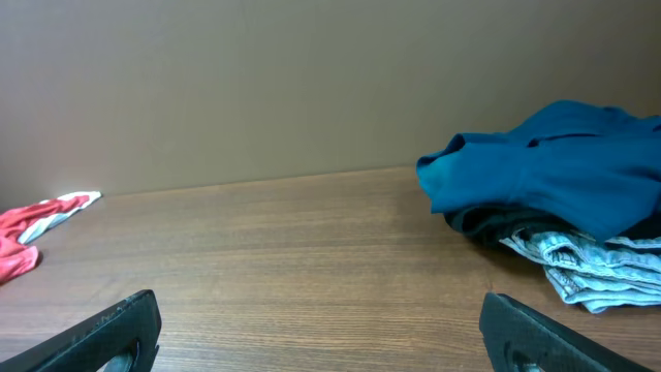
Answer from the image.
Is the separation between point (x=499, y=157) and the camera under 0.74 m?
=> Yes.
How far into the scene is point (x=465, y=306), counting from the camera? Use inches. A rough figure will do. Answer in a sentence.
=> Point (x=465, y=306) sits 12 in from the camera.
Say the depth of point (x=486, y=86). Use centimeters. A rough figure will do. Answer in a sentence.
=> In camera coordinates, point (x=486, y=86) has a depth of 52 cm.
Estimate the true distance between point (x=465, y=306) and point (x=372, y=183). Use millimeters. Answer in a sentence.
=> distance from point (x=465, y=306) to point (x=372, y=183) is roughly 291 mm
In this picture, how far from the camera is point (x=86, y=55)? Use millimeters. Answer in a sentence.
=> The estimated depth of point (x=86, y=55) from the camera is 600 mm.
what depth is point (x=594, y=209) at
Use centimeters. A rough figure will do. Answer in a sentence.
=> Along the camera's viewing axis, point (x=594, y=209) is 28 cm out.
